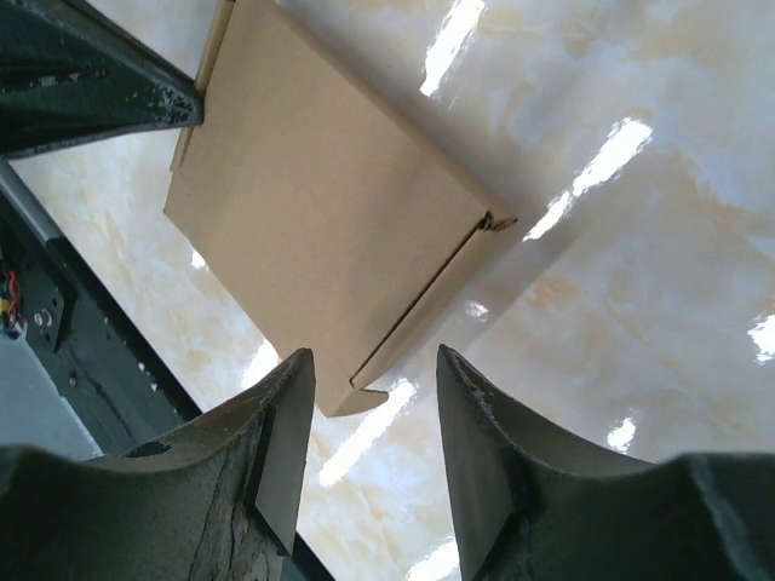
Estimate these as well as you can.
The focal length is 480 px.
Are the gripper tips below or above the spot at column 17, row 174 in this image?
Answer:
below
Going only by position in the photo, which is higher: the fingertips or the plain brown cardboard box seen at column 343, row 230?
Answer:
the plain brown cardboard box seen at column 343, row 230
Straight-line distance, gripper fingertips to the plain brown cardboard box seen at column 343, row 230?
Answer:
~1.8 inches
